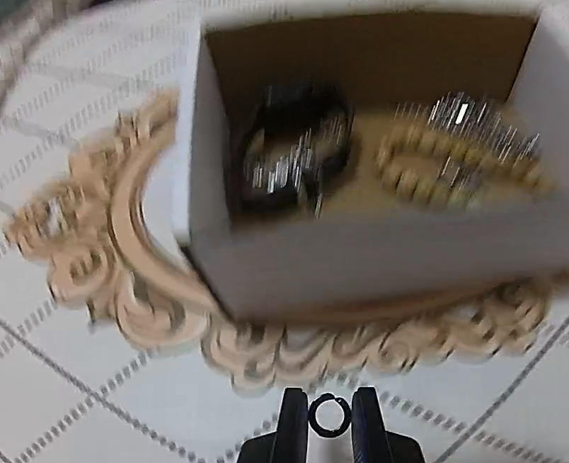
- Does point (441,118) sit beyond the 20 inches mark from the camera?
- No
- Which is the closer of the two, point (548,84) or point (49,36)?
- Point (548,84)
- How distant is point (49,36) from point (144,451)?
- Around 14.9 inches
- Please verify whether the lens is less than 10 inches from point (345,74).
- Yes
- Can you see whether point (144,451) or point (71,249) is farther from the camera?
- Point (71,249)
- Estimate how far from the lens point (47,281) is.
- Around 8.3 inches
